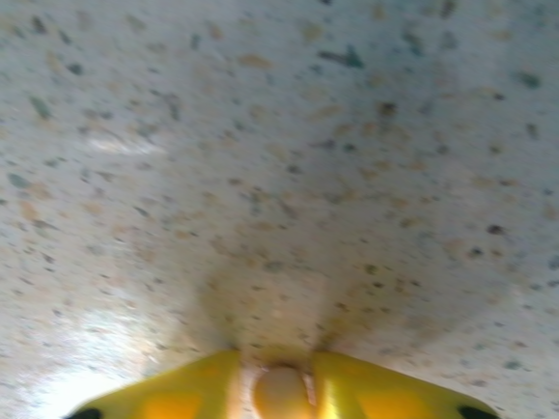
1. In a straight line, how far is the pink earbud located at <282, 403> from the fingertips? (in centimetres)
About 0.9 cm straight-line.
